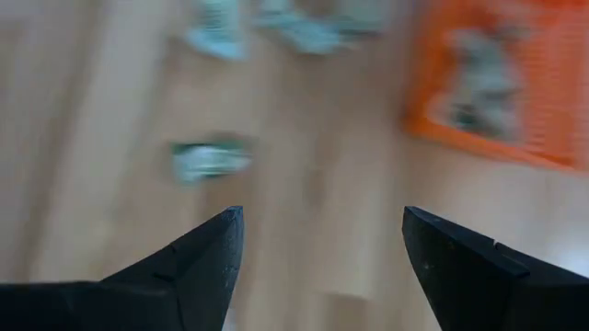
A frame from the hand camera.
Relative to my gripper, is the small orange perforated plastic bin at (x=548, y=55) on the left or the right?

right

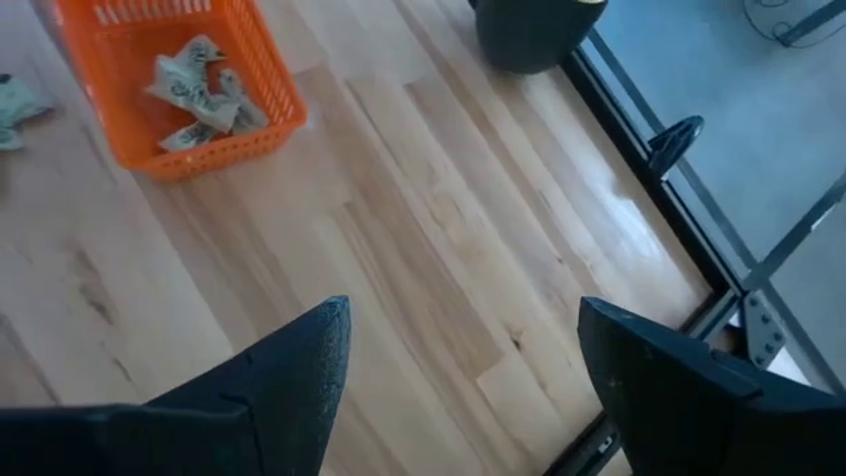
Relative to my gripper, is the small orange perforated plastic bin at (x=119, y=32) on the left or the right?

left

